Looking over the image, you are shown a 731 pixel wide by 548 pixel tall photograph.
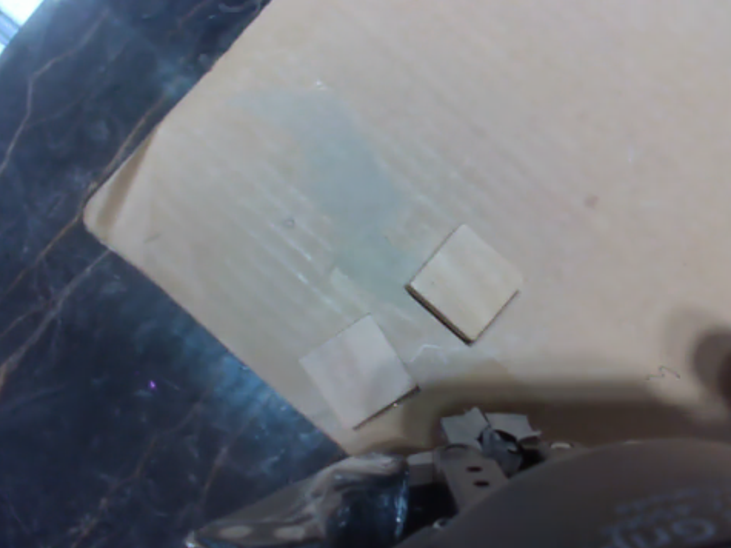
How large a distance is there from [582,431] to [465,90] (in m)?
0.143

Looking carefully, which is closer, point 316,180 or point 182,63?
point 316,180

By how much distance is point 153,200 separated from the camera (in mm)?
275

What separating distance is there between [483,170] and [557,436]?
10.9 centimetres

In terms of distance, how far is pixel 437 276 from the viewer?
24.3 cm

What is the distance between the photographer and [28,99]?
11.62 inches

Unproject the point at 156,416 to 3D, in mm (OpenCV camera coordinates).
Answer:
(-87, 59, 289)

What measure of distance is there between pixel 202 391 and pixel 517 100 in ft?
0.574

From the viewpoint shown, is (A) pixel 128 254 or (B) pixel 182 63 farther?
(B) pixel 182 63

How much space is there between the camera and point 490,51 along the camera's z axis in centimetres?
28.1

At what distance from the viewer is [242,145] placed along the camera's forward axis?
0.277m

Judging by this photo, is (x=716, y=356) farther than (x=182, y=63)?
No

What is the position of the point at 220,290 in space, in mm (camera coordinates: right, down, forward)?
(-57, 6, 273)

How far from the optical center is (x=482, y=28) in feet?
0.924

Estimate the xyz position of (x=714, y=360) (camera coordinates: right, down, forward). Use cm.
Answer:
(13.7, 3.4, 27.5)

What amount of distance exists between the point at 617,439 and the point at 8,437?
0.247 metres

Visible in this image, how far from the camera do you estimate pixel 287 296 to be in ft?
0.895

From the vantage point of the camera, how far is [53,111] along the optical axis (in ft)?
0.968

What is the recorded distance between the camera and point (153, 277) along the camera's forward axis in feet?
0.898

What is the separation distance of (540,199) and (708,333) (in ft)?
0.275

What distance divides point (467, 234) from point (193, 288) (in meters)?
0.109
